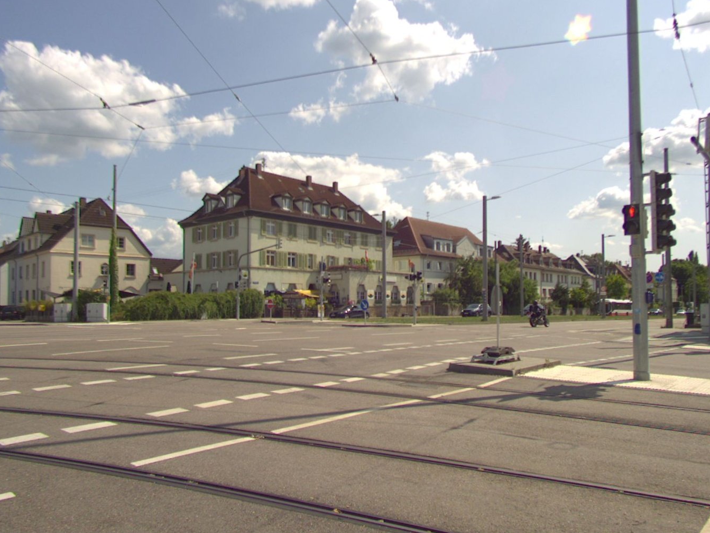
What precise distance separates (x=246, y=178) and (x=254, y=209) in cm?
755

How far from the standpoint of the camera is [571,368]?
35.2ft

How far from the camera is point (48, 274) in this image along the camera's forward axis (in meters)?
55.8

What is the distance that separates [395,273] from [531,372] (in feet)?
167

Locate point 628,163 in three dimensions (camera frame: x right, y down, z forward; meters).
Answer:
(4.98, -1.82, 9.67)

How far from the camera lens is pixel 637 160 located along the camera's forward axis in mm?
9632

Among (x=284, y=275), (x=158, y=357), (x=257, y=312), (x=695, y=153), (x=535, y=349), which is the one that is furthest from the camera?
(x=284, y=275)

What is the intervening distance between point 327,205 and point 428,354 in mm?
48397

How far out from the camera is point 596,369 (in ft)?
35.0

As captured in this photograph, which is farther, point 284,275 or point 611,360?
point 284,275

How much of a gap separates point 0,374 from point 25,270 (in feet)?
209

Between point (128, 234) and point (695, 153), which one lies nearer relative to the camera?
point (695, 153)

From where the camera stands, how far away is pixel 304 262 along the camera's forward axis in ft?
186

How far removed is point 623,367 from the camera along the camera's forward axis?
37.6 ft

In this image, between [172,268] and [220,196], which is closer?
[220,196]

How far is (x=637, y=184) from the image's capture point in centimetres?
960

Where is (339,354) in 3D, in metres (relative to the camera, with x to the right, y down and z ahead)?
(-0.40, 2.23, 13.75)

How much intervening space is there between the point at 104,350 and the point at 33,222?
63.1m

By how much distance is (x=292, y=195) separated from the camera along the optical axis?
200ft

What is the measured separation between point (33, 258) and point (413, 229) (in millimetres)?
48746

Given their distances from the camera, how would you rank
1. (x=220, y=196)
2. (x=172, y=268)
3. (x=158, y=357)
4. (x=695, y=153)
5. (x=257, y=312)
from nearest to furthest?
1. (x=158, y=357)
2. (x=695, y=153)
3. (x=257, y=312)
4. (x=220, y=196)
5. (x=172, y=268)

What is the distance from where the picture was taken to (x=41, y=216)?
201ft

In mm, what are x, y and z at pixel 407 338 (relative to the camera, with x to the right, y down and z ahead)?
(2095, 2772, 20824)
